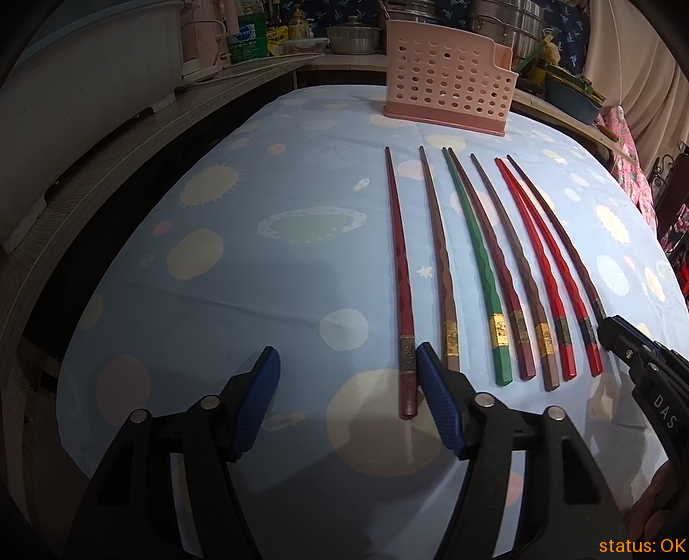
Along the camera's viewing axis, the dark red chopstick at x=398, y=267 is 15.4cm out.
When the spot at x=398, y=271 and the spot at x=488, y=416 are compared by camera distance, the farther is the spot at x=398, y=271.
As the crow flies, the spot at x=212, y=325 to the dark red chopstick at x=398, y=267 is 11.3cm.
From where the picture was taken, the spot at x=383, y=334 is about 13.1cm away.
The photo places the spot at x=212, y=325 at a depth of 13.4cm.
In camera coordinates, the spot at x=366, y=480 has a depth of 8.9cm.
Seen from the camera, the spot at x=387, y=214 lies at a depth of 18.4cm.
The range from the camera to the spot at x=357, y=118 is 30.3cm.
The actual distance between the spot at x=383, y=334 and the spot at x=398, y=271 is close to 4.0cm.
